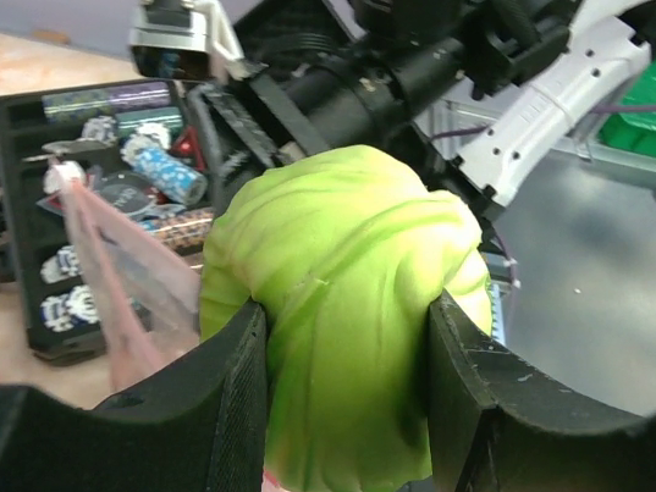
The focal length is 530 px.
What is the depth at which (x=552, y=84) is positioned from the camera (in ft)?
1.567

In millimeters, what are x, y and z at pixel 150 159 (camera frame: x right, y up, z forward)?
(-188, 93, 569)

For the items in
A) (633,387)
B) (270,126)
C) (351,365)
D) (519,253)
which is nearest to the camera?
(351,365)

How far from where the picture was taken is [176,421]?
0.062m

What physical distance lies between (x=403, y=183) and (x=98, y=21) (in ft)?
2.663

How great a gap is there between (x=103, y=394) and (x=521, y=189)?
0.589m

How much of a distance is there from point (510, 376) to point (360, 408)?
5.3cm

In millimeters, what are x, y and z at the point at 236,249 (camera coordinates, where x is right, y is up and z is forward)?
(-24, -1, 140)

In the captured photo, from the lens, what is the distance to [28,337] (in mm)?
467

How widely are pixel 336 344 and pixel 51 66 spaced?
2.496ft

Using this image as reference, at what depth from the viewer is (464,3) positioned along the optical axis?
26.8cm

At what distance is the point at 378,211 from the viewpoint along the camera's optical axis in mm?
134

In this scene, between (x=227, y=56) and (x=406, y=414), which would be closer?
(x=406, y=414)

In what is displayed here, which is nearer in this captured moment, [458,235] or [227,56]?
[458,235]

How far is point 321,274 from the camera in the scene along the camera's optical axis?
0.416ft

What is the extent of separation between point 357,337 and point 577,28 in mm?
314

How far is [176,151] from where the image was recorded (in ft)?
1.977

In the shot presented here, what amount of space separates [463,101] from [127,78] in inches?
19.85

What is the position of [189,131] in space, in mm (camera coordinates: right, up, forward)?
(-159, 133, 616)

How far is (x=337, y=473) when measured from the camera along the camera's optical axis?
0.135 meters

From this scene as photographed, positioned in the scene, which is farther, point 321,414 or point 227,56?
point 227,56

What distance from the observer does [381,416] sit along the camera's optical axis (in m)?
0.130

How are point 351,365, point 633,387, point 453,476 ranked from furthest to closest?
point 633,387 → point 351,365 → point 453,476
